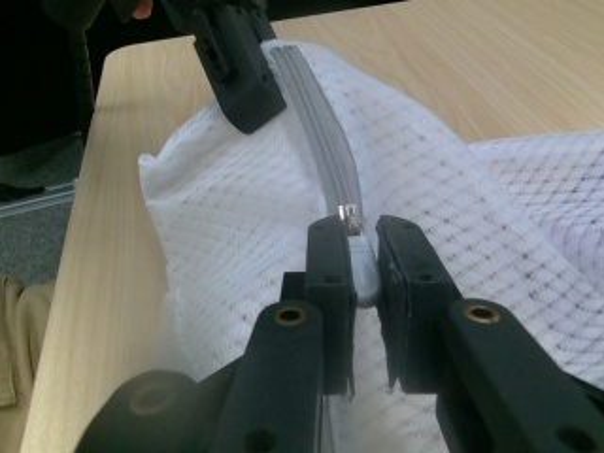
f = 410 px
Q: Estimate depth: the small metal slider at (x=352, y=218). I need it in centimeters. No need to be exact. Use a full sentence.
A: From the lens, the small metal slider at (x=352, y=218) is about 11 cm away.
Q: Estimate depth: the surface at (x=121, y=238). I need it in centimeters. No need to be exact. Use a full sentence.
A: From the lens, the surface at (x=121, y=238) is about 23 cm away.
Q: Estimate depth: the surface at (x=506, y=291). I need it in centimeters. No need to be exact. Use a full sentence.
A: From the lens, the surface at (x=506, y=291) is about 15 cm away.
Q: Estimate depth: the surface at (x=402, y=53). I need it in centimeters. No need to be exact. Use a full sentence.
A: From the lens, the surface at (x=402, y=53) is about 35 cm away.
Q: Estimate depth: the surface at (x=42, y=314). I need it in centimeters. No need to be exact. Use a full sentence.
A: From the lens, the surface at (x=42, y=314) is about 28 cm away.
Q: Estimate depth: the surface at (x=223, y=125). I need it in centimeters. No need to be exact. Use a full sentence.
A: From the lens, the surface at (x=223, y=125) is about 17 cm away.
